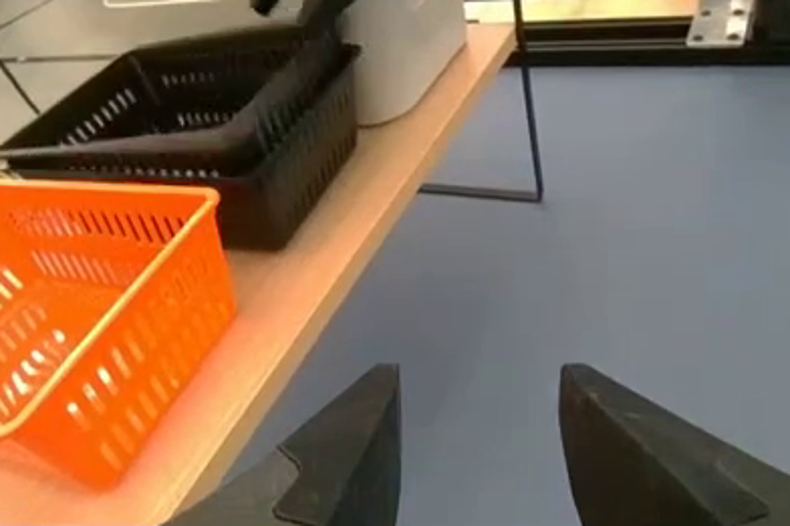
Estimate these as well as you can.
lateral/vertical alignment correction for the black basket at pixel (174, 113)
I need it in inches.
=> It needs 6 inches left and 1 inch up.
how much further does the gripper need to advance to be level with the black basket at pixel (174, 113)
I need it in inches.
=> About 12 inches.
